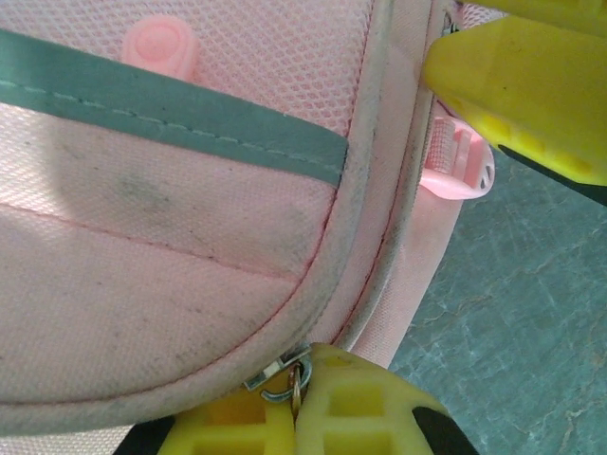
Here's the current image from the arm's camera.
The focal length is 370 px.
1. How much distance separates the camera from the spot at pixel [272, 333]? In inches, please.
Roughly 2.7 inches.
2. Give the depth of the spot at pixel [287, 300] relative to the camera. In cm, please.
Roughly 7.2 centimeters.
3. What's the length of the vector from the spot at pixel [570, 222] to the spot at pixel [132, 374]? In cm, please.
Roughly 31.2 centimeters.
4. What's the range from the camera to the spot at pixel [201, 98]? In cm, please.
Roughly 7.3 centimeters.
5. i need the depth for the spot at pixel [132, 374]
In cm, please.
Roughly 6.2 centimeters.
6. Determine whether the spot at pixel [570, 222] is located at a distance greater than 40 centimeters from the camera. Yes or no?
No.
